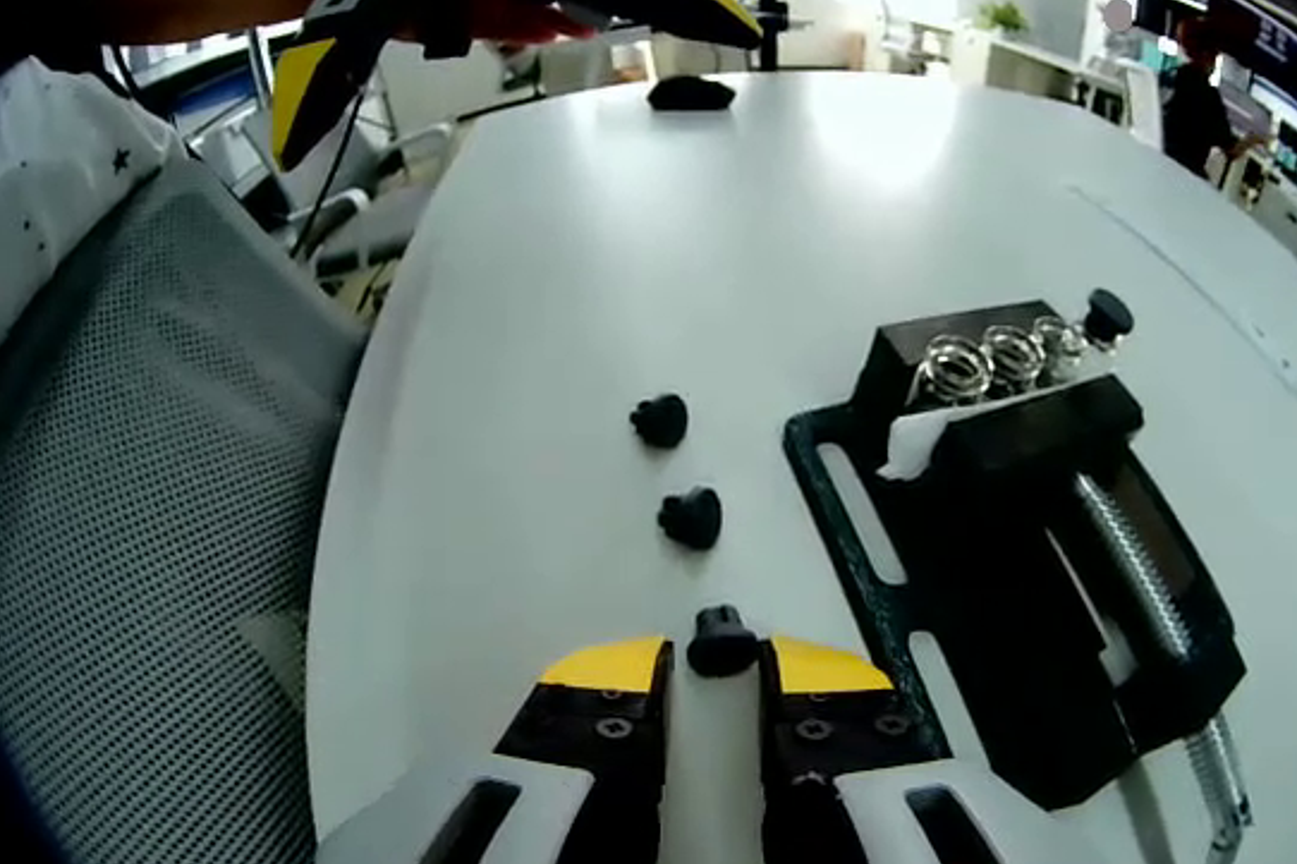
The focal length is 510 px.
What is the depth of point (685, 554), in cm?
14.7
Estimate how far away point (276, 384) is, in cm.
17.5
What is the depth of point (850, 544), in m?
0.142
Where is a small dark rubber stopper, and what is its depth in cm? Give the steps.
Location: (687, 518)
Edge pixels: (659, 518), (721, 518)
Size in pixels = 721 - 659 = 62 px
Actual size ≈ 1.8 cm
Depth = focal length * actual size / size in pixels = 510 * 1.8 / 62 = 14.8 cm
